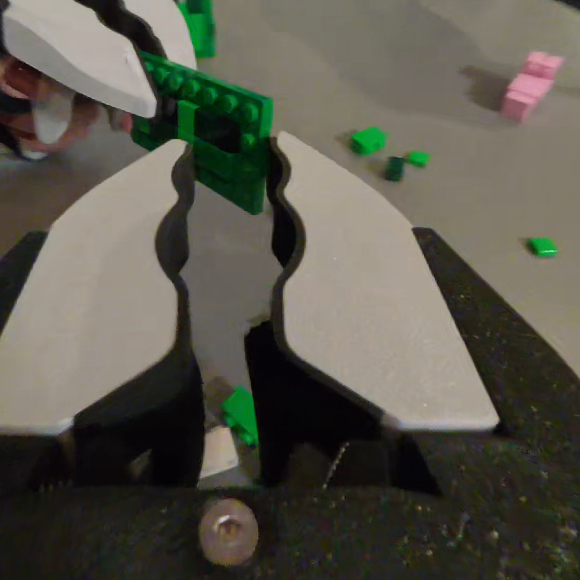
### please estimate depth for the surface at x=76, y=277
Use mm. Format: JSON
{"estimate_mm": 82}

### What's the range from the camera to the surface at x=415, y=395 in mm? Format: JSON
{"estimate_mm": 73}

### What distance is the surface at x=202, y=260 from the camera at in mm? Format: JSON
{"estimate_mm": 224}

### How far away from the viewer does the surface at x=30, y=391 sit in mm? Format: JSON
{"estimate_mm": 68}

### Estimate depth: the surface at x=432, y=270. Use mm. Format: JSON
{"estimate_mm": 90}

### Distance of the surface at x=432, y=270 relative to the surface at x=202, y=260 in mm? Format: JSON
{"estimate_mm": 149}

### Measure the straight-line distance from the surface at x=30, y=391 to the surface at x=415, y=395. Use mm. Format: JSON
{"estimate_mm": 50}

### Which of the surface at x=214, y=43 or the surface at x=28, y=174 is the shorter distance from the camera? Format: JSON
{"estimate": "surface at x=28, y=174"}

